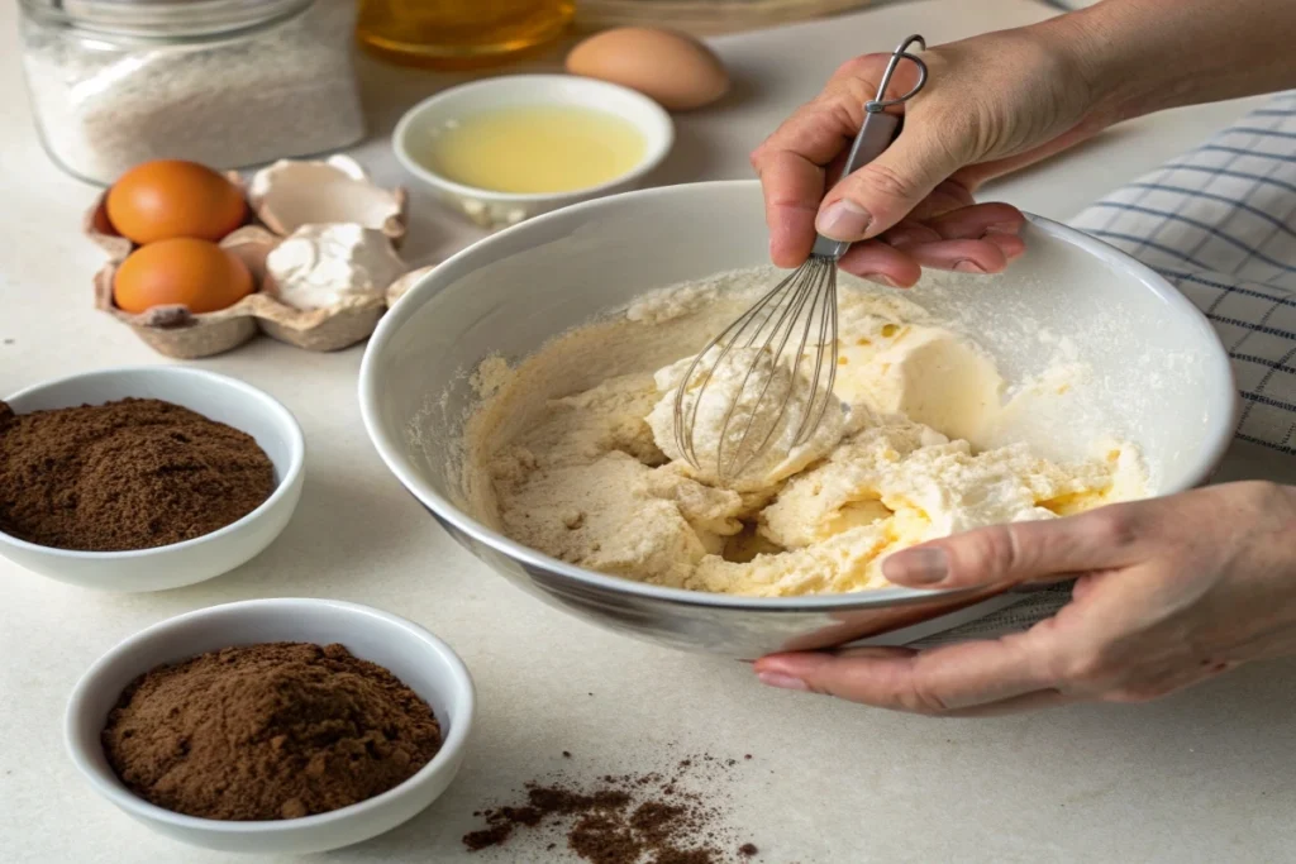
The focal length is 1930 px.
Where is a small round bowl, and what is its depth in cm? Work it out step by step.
Pixel: (281, 626)
Opposite edges: (63, 722), (472, 707)
Size in pixels = √((472 − 63)² + (722 − 707)²) = 409 px
True size ≈ 11.4 cm
Depth = focal length × true size ÷ size in pixels = 1930 × 11.4 ÷ 409 = 53.8 cm
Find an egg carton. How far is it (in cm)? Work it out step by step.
Pixel: (253, 247)
Opposite edges: (113, 316), (406, 215)
Size in pixels = √((406 − 113)² + (316 − 215)²) = 310 px
True size ≈ 11.8 cm
Depth = focal length × true size ÷ size in pixels = 1930 × 11.8 ÷ 310 = 73.5 cm
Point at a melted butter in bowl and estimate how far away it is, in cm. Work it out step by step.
Pixel: (530, 143)
Opposite edges: (398, 153), (672, 132)
Size in pixels = √((672 − 398)² + (153 − 132)²) = 275 px
True size ≈ 12.0 cm
Depth = focal length × true size ÷ size in pixels = 1930 × 12.0 ÷ 275 = 84.2 cm
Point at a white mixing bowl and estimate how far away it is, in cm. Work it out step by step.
Pixel: (730, 233)
Opposite edges: (361, 388), (1229, 376)
Size in pixels = √((1229 − 361)² + (388 − 376)²) = 868 px
True size ≈ 27.2 cm
Depth = focal length × true size ÷ size in pixels = 1930 × 27.2 ÷ 868 = 60.5 cm
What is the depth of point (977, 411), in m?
0.645
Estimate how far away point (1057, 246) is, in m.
0.614
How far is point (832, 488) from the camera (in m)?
0.595
